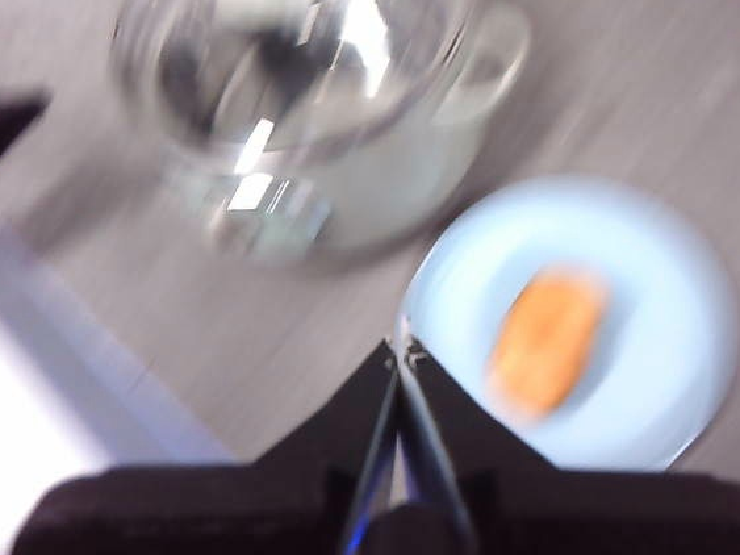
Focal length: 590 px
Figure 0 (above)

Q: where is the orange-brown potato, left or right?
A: Right
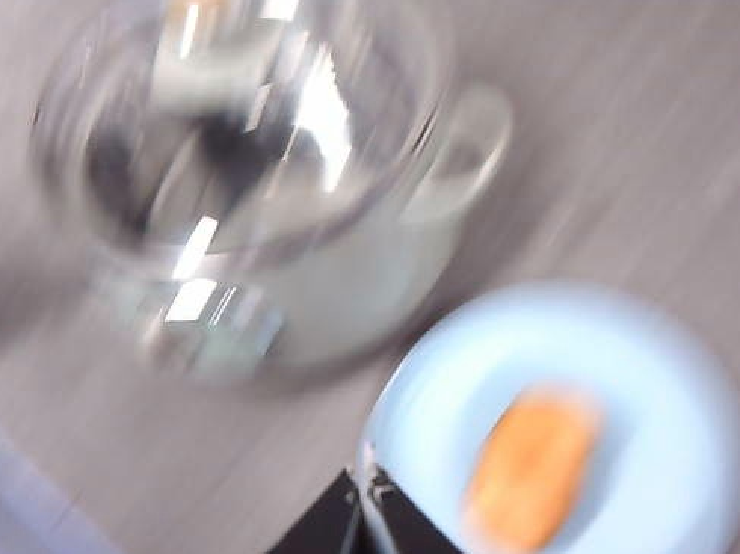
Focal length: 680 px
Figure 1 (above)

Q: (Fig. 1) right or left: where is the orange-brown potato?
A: Right
